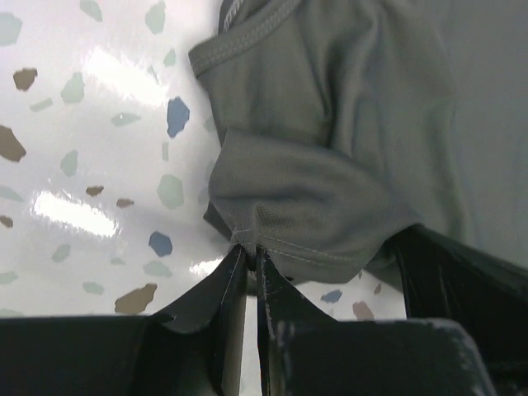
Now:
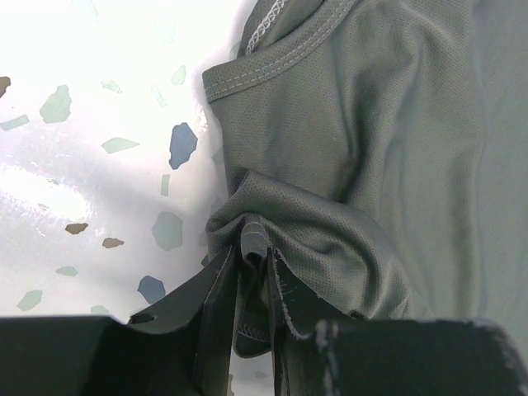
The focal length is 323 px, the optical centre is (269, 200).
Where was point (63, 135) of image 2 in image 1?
[80, 113]
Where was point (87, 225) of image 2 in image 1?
[102, 188]
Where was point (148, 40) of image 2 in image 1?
[142, 29]
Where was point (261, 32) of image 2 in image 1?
[233, 12]
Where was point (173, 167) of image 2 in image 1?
[171, 136]
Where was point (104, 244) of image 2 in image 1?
[118, 204]
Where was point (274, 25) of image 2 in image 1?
[243, 5]
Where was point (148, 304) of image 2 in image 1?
[160, 256]
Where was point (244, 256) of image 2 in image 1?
moved
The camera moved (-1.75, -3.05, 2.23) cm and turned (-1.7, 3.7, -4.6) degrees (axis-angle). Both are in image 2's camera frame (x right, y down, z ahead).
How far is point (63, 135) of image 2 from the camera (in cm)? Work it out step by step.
Match in image 1: (80, 113)
Lens distortion: small
With the camera's turn undone = (80, 113) rotated by (1.7, -3.7, 4.6) degrees = (57, 82)
Disparity in y = 82 - 135 = -53 px
Pixels from centre = 82 - 200 = -118 px
Depth = (focal length * move down - pixels from centre * move ahead) / disparity = (323 * (-3.05) - (-118) * 2.23) / (-53) = (-985.15 - (-263.14)) / (-53) = -722.01 / (-53) = 13.6 cm
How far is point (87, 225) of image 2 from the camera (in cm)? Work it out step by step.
Match in image 1: (102, 188)
Lens distortion: small
With the camera's turn undone = (102, 188) rotated by (1.7, -3.7, 4.6) degrees = (76, 163)
Disparity in y = 163 - 225 = -62 px
Pixels from centre = 163 - 200 = -37 px
Depth = (focal length * move down - pixels from centre * move ahead) / disparity = (323 * (-3.05) - (-37) * 2.23) / (-62) = (-985.15 - (-82.51)) / (-62) = -902.64 / (-62) = 14.6 cm
